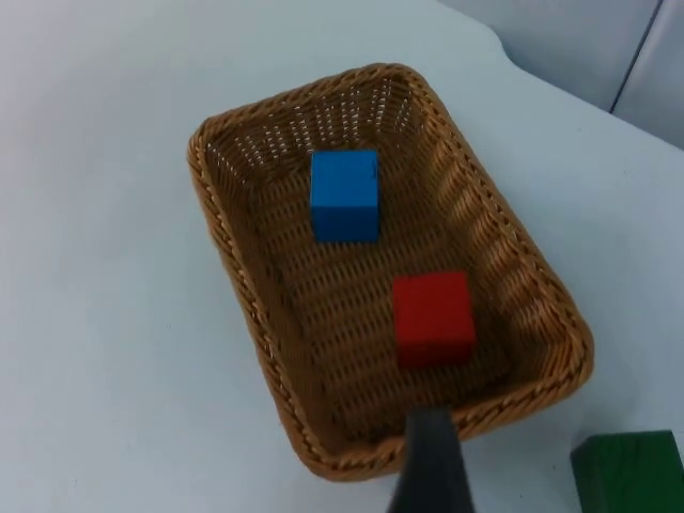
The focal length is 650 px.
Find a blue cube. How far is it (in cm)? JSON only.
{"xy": [345, 192], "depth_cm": 46.5}
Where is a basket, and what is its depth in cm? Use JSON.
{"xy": [314, 299], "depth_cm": 48.5}
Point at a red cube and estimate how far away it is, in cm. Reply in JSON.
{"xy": [433, 310], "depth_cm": 42.0}
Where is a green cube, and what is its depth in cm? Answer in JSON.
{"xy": [627, 472], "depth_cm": 37.9}
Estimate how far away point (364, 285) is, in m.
0.49
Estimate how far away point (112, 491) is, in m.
0.44
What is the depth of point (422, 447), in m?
0.10
